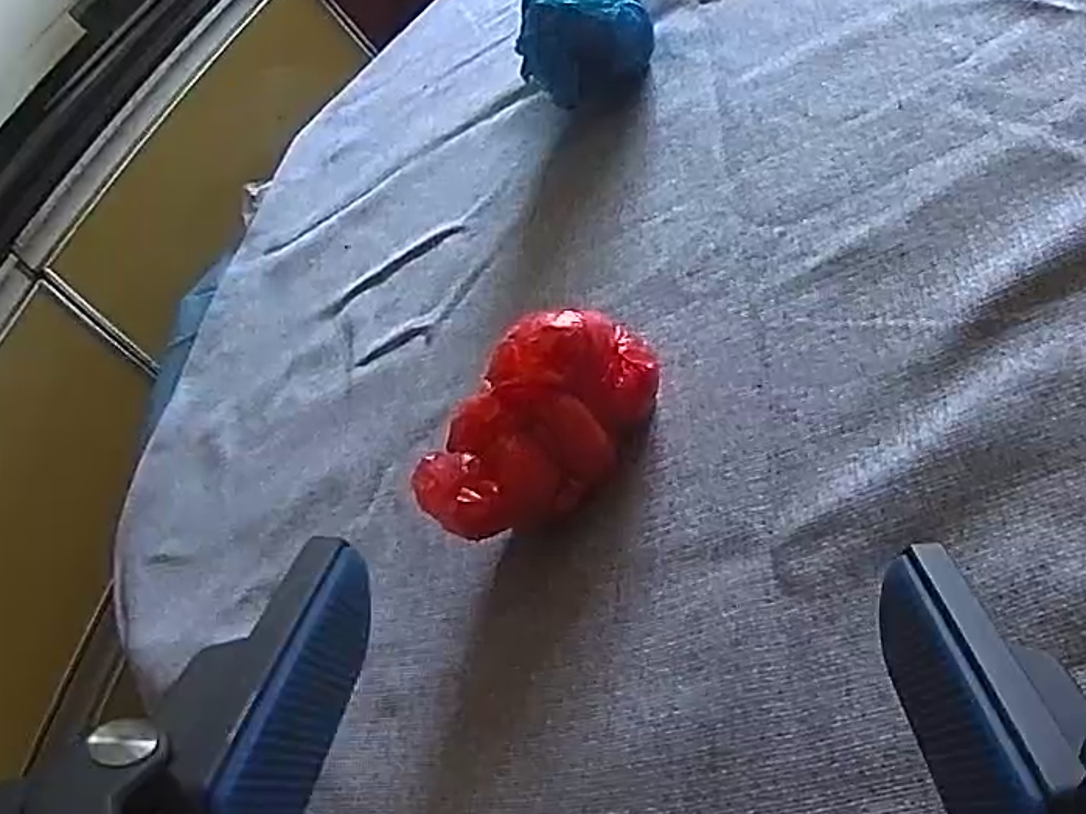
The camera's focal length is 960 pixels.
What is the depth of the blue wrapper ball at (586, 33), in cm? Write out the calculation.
Physical size ≈ 6.6 cm
Edge pixels: (516, 43), (651, 25)
Apparent size = √((651 - 516)² + (43 - 25)²) = 136 px
Distance = focal length × physical size / apparent size = 960 × 6.6 / 136 = 46.6 cm
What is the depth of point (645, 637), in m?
0.25
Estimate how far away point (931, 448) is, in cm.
23.0
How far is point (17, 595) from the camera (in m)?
0.60
